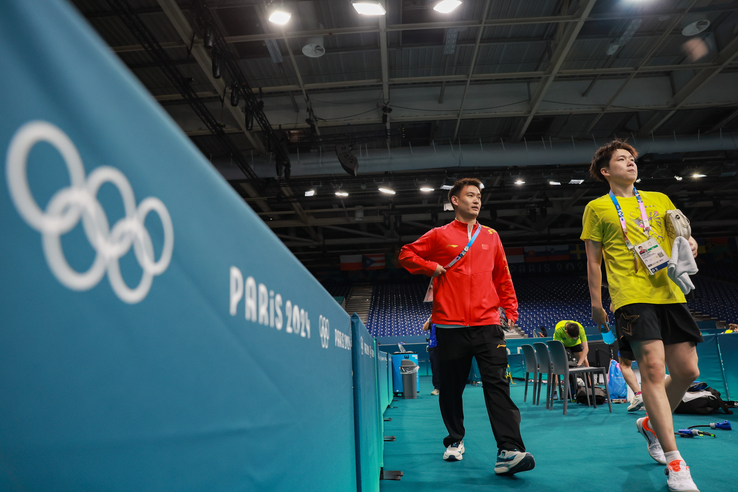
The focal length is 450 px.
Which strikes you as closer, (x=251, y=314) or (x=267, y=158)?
(x=251, y=314)

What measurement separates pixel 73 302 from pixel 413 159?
10082 mm

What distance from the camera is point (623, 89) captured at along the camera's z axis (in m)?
8.91

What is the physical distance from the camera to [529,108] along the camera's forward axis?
8914 millimetres

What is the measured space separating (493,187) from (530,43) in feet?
16.0

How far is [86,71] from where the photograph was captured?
24 cm

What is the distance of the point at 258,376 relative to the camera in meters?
0.47

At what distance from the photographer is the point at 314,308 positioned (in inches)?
31.1

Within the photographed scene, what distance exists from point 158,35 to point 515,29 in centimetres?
577

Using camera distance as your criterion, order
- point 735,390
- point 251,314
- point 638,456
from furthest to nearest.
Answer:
point 735,390 > point 638,456 > point 251,314

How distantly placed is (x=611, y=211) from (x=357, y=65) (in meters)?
6.86

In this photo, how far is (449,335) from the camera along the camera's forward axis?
247cm

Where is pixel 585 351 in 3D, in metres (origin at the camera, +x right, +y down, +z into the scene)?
(2.64, 1.29, 5.48)

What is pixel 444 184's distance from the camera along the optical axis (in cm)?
1080

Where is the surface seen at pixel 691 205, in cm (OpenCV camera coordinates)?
(1132, -143, 1576)

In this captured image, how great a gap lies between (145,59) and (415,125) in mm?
5718

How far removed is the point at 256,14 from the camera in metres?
6.72

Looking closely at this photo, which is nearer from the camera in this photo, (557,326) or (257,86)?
(557,326)

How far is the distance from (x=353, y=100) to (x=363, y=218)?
7591 mm

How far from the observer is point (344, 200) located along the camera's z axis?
13.3 metres

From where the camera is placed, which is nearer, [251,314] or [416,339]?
[251,314]

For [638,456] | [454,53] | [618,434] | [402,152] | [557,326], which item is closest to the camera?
[638,456]

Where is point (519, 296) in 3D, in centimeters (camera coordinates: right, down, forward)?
(645, 218, 1930)
